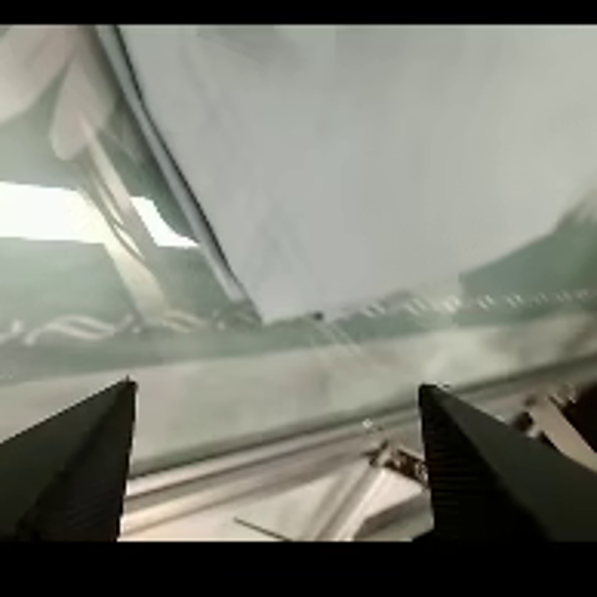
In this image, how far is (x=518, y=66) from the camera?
285 millimetres

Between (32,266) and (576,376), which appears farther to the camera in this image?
(576,376)

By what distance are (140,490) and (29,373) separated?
0.348 ft

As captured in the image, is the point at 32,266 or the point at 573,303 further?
the point at 573,303

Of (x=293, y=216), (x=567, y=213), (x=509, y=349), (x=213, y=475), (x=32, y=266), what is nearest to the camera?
(x=32, y=266)

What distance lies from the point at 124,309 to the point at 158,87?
0.246 feet

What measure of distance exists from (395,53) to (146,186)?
0.301 feet

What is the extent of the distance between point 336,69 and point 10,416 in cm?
14.5

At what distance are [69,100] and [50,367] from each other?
0.090 m

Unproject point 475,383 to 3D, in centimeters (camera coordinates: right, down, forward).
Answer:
(11.9, 5.7, 50.0)

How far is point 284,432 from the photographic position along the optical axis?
36.1 centimetres

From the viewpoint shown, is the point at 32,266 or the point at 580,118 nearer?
the point at 32,266

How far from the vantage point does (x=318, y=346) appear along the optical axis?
0.326 metres

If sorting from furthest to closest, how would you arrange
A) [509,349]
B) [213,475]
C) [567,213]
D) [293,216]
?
[509,349] > [567,213] > [213,475] > [293,216]

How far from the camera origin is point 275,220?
0.813 ft

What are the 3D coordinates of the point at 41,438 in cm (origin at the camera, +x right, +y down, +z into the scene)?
(-3.2, 1.7, 9.1)

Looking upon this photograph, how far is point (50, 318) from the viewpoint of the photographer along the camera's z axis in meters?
0.210

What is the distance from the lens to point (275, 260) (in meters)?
0.263

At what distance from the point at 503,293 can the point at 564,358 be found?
210 millimetres

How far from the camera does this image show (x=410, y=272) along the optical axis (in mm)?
337

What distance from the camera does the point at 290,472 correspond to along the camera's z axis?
1.293 ft

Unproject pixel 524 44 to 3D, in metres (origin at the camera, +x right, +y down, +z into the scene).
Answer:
(0.085, -0.096, 0.279)

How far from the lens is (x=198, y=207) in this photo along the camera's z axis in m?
0.221
